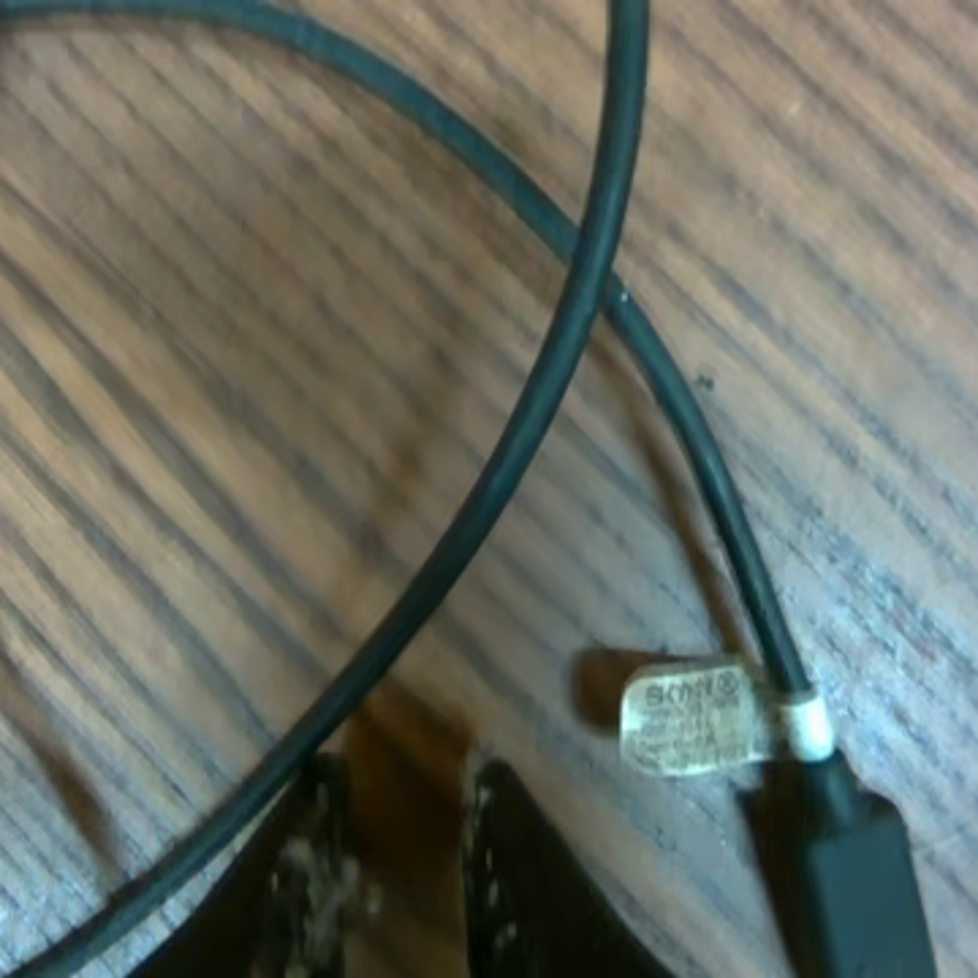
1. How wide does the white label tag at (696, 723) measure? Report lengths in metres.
0.016 metres
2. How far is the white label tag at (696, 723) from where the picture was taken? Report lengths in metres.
0.096 metres
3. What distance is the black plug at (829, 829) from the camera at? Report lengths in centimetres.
9.3 centimetres
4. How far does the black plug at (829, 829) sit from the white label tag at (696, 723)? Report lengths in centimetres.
1.7 centimetres
